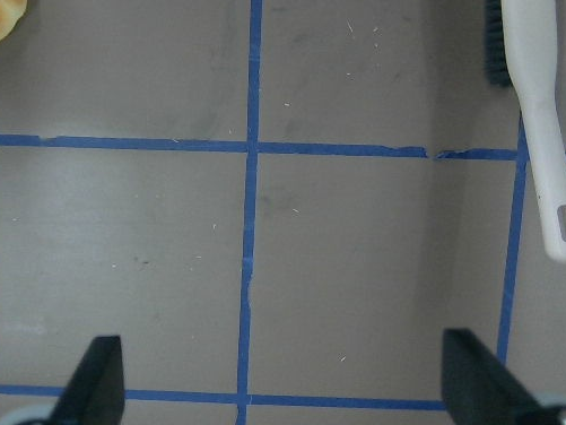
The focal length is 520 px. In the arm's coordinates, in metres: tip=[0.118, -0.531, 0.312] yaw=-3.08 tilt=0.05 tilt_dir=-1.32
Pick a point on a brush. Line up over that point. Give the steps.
Brush: pixel (522, 40)
Spot straight below the gripper: (260, 202)
Gap right in the image ≈ 0.200 m
Gap up in the image ≈ 0.128 m
Image right, in the arm's axes = (cos(yaw), sin(yaw)) = (cos(-3.08), sin(-3.08)) = (-0.998, -0.062)
Image up, in the arm's axes = (-sin(yaw), cos(yaw)) = (0.062, -0.998)
Move = gap right * image right + gap up * image up = 0.200 * (-0.998, -0.062) + 0.128 * (0.062, -0.998) = (-0.192, -0.140) m
Target = tip + move = (0.118, -0.531) + (-0.192, -0.140) = (-0.074, -0.671) m
Length of the move = sqrt((-0.192)^2 + (-0.140)^2) = 0.238 m
Lined up to begin with (within 0.02 m)? 0.238 >= 0.02, so no
